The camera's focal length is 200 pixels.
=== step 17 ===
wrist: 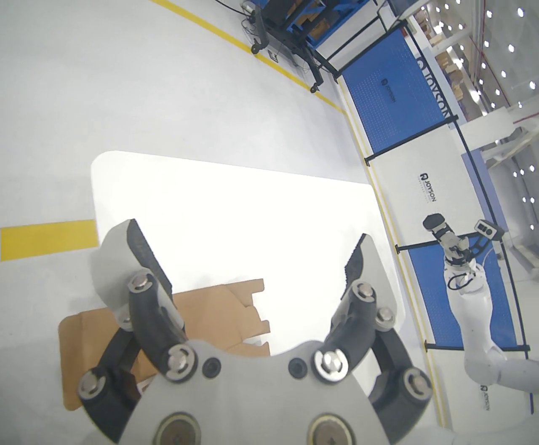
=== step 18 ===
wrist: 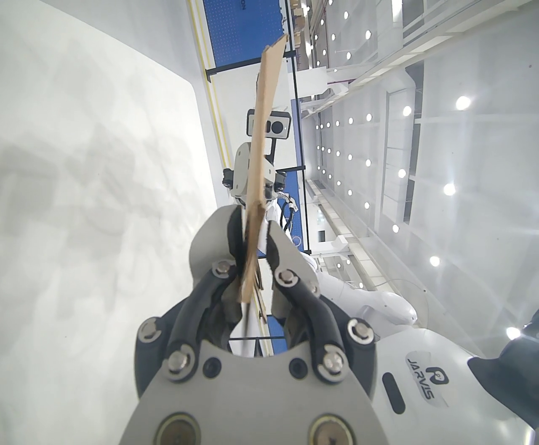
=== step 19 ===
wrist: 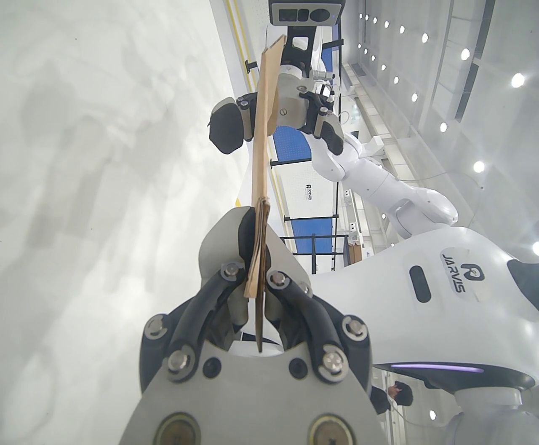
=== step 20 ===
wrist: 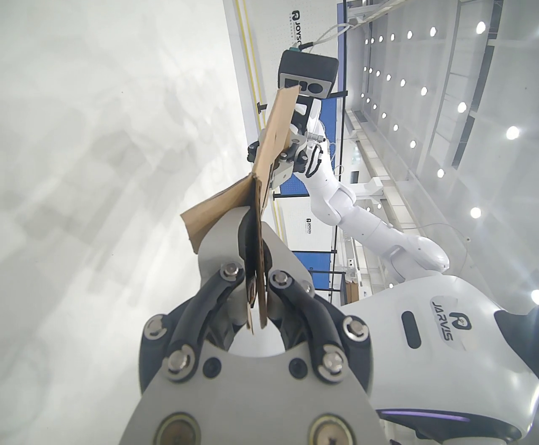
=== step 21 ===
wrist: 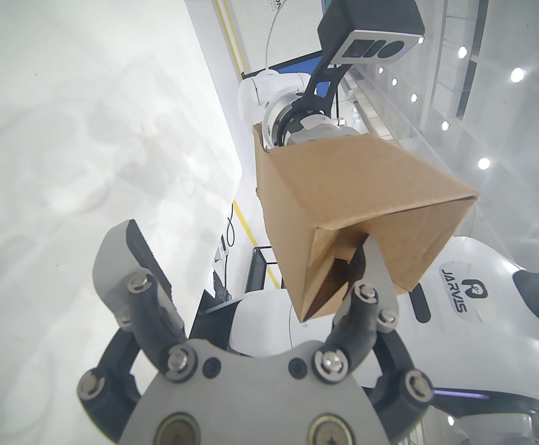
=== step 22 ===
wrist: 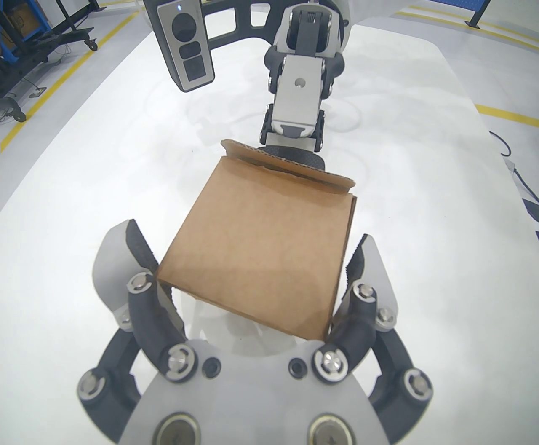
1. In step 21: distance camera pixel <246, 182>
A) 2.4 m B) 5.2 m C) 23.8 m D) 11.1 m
A) 2.4 m
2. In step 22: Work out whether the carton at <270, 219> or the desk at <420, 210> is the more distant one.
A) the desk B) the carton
A) the desk
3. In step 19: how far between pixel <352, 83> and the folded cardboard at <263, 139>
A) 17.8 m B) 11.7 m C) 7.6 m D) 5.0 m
C) 7.6 m
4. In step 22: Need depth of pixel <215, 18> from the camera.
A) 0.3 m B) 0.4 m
B) 0.4 m
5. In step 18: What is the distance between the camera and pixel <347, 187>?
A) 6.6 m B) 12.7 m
A) 6.6 m
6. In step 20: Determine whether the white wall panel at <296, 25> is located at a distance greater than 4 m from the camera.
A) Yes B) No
B) No
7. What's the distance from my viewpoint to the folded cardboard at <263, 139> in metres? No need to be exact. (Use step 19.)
0.1 m
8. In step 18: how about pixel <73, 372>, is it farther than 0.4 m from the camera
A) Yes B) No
B) No
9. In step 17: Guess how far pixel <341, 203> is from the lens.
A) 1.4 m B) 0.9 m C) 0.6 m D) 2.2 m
C) 0.6 m
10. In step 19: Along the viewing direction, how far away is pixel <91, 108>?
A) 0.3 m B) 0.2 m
B) 0.2 m
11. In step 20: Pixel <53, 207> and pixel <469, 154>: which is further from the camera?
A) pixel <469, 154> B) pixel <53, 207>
A) pixel <469, 154>
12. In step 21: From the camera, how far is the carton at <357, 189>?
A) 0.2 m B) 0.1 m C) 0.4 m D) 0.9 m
B) 0.1 m
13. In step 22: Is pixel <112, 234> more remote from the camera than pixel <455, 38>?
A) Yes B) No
B) No
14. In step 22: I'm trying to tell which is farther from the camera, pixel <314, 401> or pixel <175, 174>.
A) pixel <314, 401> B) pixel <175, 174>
B) pixel <175, 174>
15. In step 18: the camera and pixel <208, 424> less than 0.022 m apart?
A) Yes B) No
B) No
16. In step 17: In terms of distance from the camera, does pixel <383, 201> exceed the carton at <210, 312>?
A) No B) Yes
B) Yes
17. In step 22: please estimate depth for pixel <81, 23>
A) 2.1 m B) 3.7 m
A) 2.1 m
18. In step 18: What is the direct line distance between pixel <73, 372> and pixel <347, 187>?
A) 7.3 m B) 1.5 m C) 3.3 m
A) 7.3 m
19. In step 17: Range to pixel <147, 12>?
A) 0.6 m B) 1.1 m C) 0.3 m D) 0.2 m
B) 1.1 m
